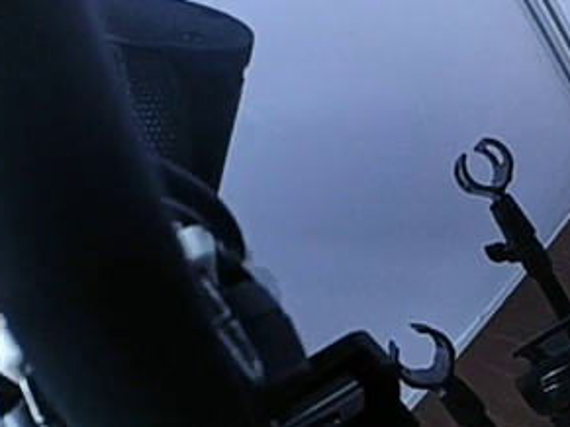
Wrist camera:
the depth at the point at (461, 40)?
68.9 cm
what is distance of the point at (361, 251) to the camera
66.5 cm
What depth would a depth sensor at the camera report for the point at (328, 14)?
62.4 cm
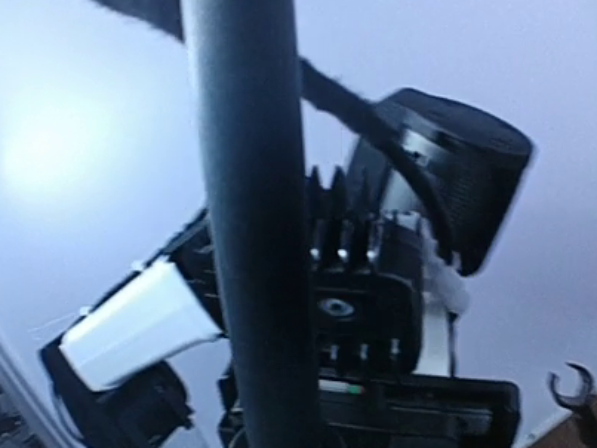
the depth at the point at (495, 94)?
60.6 cm
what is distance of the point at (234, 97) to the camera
4.9 cm
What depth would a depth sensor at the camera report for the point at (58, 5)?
57.1 cm
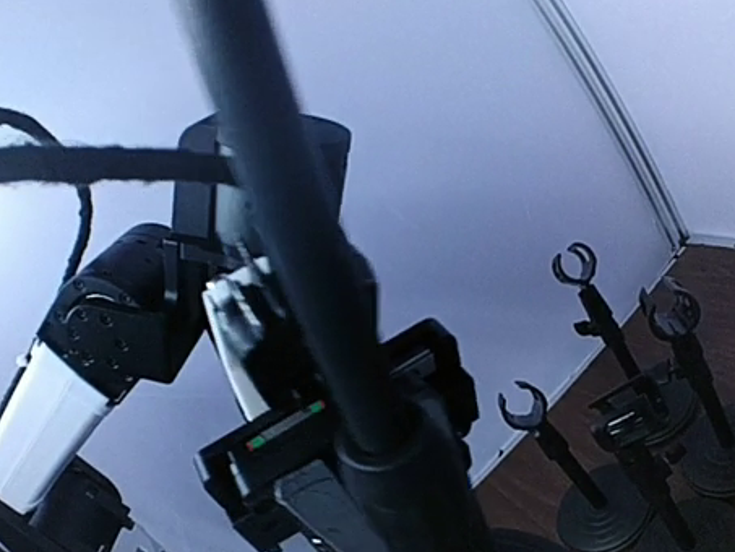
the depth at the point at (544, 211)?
71.5 cm
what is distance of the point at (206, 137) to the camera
20.5 cm
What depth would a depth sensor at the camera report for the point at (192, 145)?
20.6 cm
